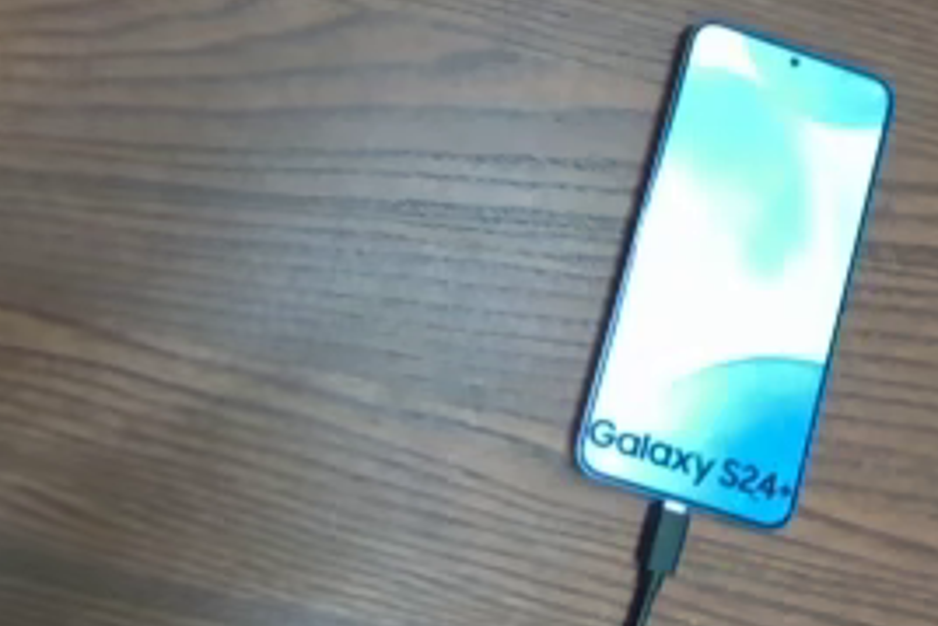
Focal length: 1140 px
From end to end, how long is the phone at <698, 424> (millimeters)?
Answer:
around 154 mm
